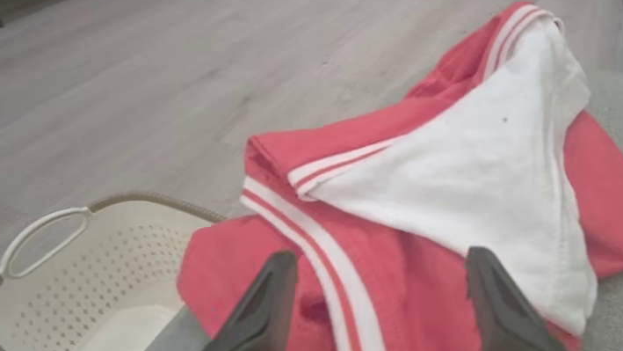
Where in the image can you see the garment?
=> 451,179
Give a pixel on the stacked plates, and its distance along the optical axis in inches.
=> I'd need a view that shows the stacked plates, and this one doesn't.
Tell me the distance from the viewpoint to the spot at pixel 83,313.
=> about 22.7 inches
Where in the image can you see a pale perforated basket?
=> 81,285
